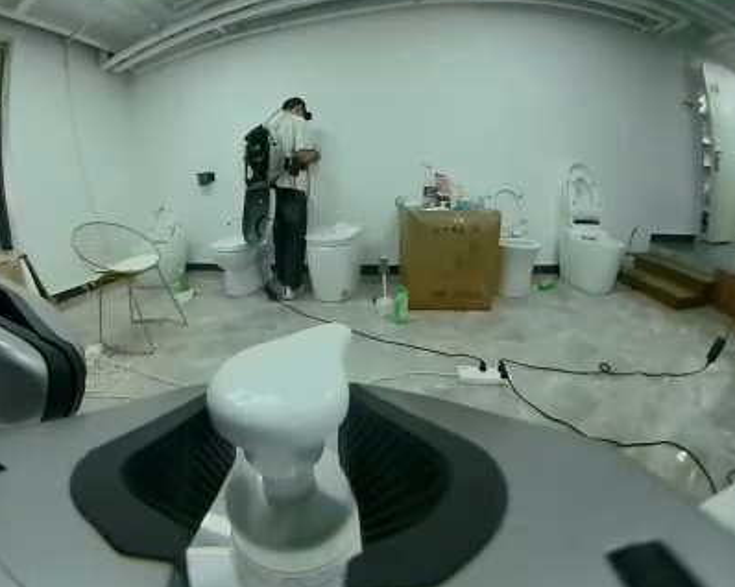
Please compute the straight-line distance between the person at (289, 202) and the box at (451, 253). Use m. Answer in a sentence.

A string stretched from the person at (289, 202) to the box at (451, 253) would measure 1.12 meters.

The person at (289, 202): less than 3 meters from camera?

Yes

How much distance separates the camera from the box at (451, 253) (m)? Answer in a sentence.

The box at (451, 253) has a depth from the camera of 1.75 meters.

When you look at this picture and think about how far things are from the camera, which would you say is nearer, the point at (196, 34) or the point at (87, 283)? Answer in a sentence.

Of the point at (196, 34) and the point at (87, 283), nearest the camera position is the point at (196, 34).

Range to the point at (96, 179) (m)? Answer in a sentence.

The distance between the lens and the point at (96, 179) is 1.76 meters.

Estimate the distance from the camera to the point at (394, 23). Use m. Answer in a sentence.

In camera coordinates, the point at (394, 23) has a depth of 1.80 meters.

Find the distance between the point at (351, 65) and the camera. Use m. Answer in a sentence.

The distance from the camera to the point at (351, 65) is 1.94 meters.

